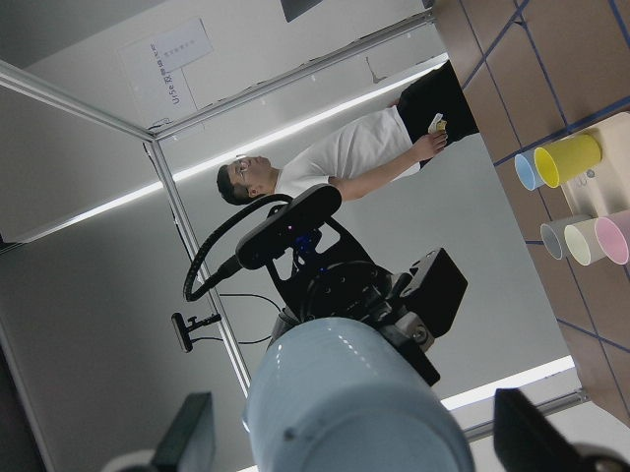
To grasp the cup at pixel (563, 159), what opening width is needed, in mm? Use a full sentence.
A grasp on the cup at pixel (563, 159) requires a jaw opening of about 63 millimetres.
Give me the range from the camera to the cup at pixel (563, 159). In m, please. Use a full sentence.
From where the picture was taken, the cup at pixel (563, 159) is about 0.765 metres away.
